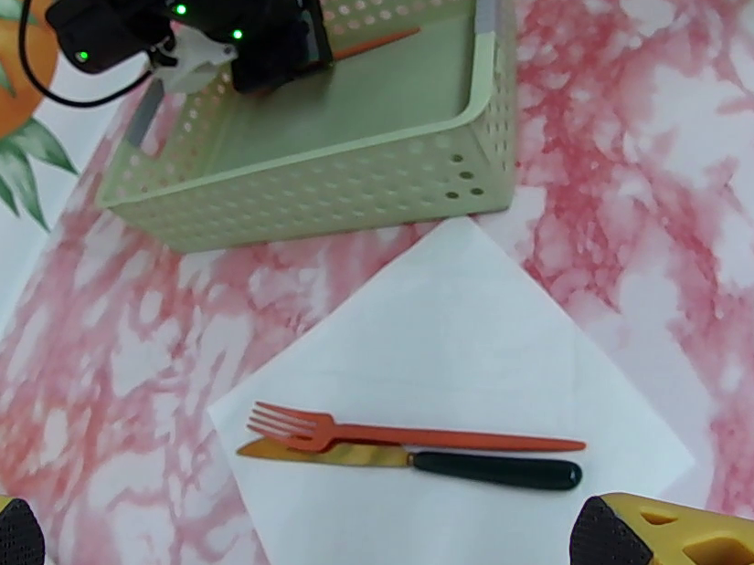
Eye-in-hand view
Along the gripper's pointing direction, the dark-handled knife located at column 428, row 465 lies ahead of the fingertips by thirteen centimetres.
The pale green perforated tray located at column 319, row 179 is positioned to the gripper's right.
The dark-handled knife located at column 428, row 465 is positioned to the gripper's right.
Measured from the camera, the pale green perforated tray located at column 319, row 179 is thirty-five centimetres away.
